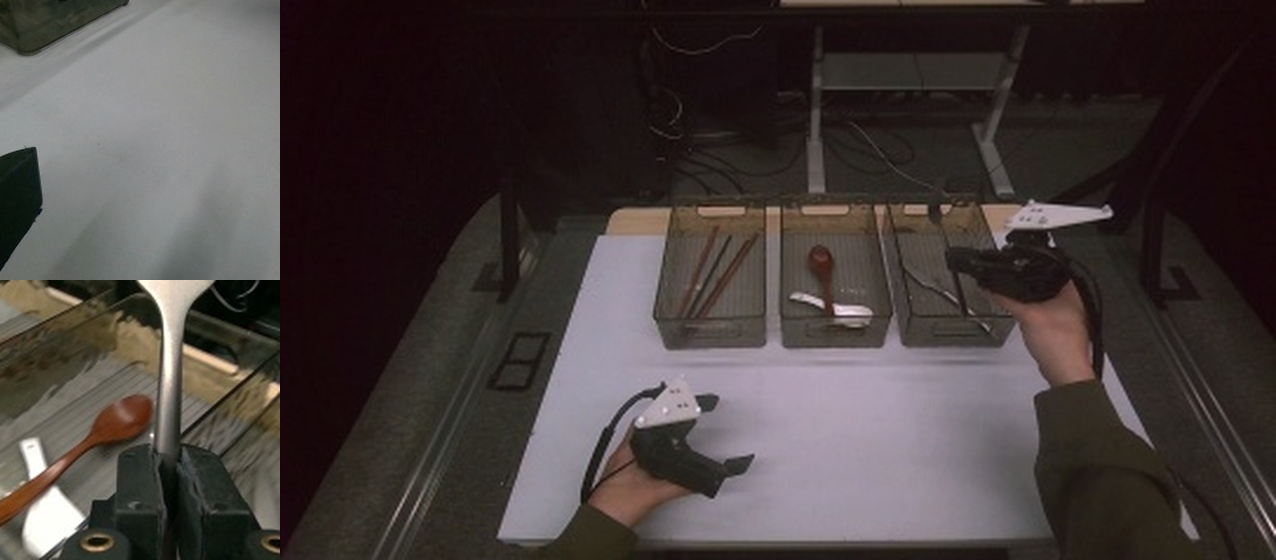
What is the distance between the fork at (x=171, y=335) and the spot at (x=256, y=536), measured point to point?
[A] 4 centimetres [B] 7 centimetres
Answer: [A]
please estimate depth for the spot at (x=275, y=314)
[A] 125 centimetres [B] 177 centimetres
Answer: [B]
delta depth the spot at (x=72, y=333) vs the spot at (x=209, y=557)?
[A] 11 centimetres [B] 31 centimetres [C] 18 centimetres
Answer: [B]
